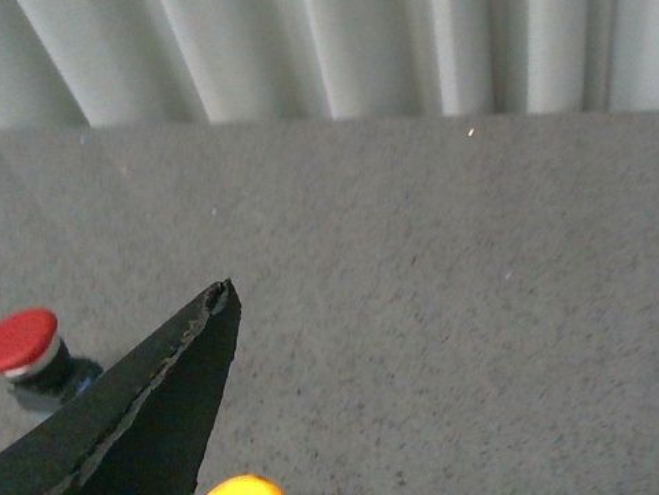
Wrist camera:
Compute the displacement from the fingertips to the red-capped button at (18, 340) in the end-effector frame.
left: 20.1 centimetres, down: 14.2 centimetres and forward: 11.9 centimetres
